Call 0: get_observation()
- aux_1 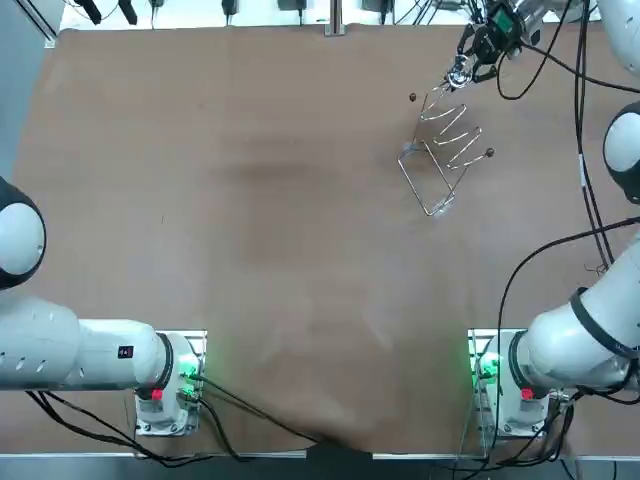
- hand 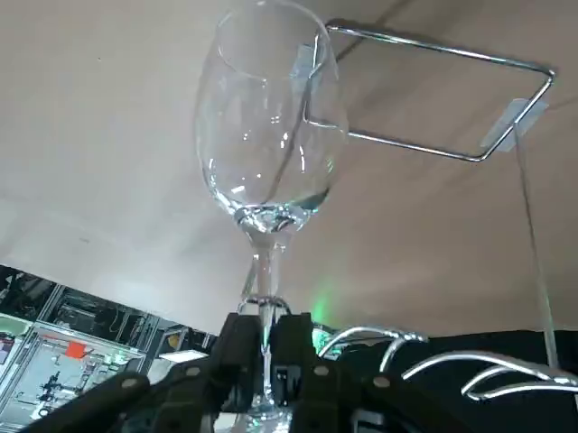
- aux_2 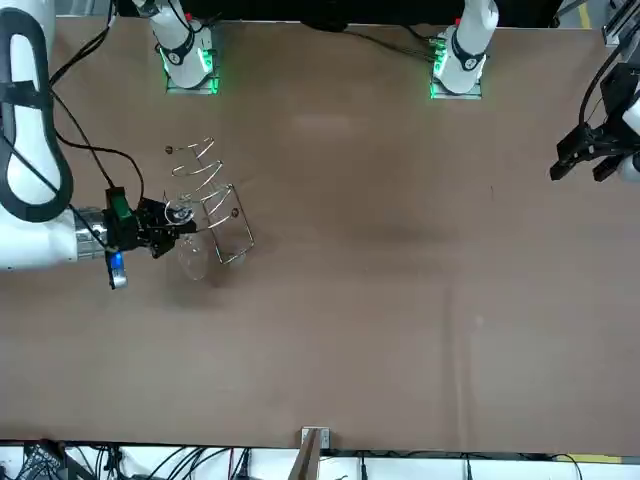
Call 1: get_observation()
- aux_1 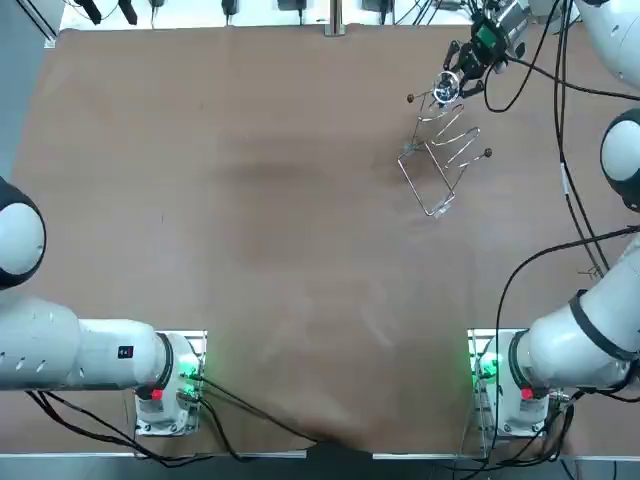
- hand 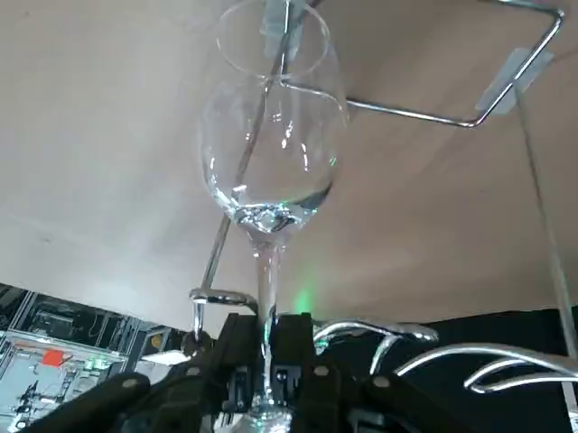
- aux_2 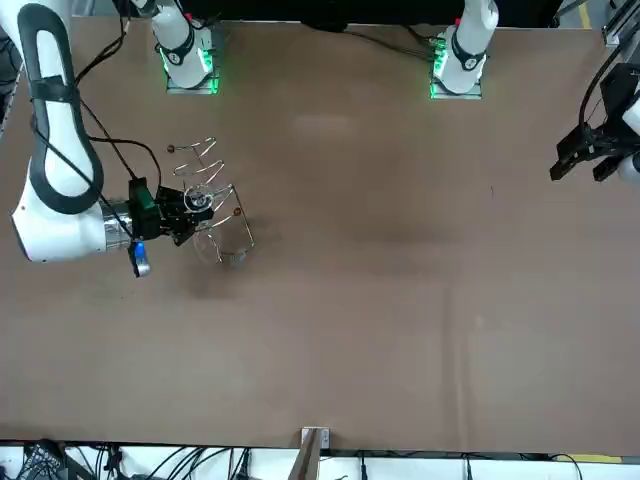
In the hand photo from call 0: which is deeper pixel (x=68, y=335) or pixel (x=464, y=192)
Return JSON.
{"result": "pixel (x=68, y=335)"}
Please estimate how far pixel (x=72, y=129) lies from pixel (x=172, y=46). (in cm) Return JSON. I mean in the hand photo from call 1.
{"result_cm": 21.8}
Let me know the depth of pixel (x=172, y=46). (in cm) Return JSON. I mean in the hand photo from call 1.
{"result_cm": 31.8}
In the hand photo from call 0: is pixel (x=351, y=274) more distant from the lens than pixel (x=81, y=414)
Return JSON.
{"result": true}
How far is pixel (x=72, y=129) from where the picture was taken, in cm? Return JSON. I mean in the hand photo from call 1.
{"result_cm": 44.5}
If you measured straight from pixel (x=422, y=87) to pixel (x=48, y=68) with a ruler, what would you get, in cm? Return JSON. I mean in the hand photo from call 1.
{"result_cm": 37.8}
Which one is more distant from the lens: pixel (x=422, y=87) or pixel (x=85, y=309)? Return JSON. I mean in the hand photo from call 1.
{"result": "pixel (x=85, y=309)"}
